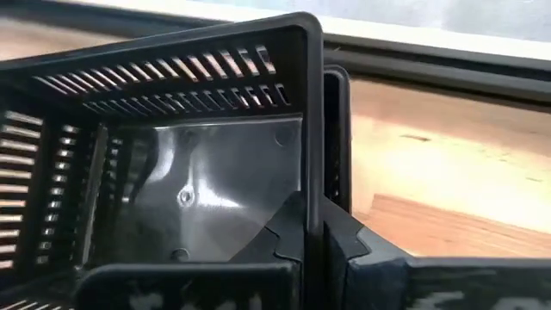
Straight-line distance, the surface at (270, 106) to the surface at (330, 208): 3.5 inches.
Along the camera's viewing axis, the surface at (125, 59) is 5.1 inches out.
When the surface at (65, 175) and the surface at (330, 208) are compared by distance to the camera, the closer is the surface at (330, 208).
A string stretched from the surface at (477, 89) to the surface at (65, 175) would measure 10.5 inches.
